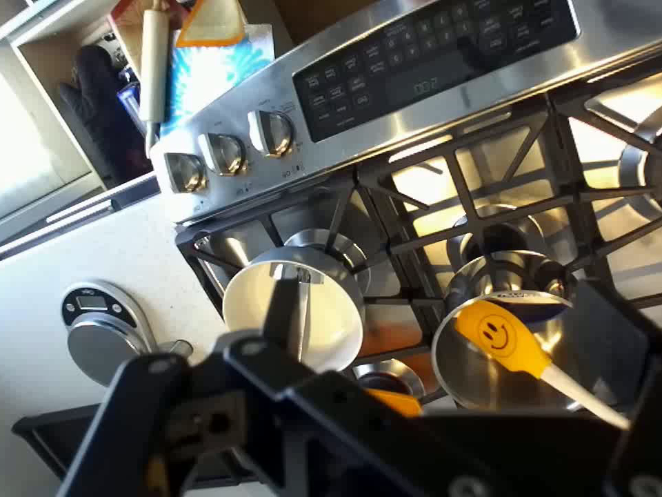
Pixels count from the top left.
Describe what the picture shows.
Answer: A black gripper reaches over a stainless steel gas stove holding a white pot and a metal pot with an orange smiley-faced spatula, beside a counter with a small digital scale and an open drawer of kitchen items.
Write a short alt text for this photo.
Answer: A robot gripper above a gas stove with two pots and a smiley-faced orange spatula.
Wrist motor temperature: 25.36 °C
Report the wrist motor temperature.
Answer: 25.36 °C
Find the depth of the spot at (193, 174). (Unit: centimetres)
Answer: ~65.9 centimetres
closest to cam between the smiley-faced spatula at (505, 339) and the spot at (81, 92)?
Answer: the smiley-faced spatula at (505, 339)
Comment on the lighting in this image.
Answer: Bright light strikes the left side and reflects off the shiny metal, while other areas are in dark shadow.
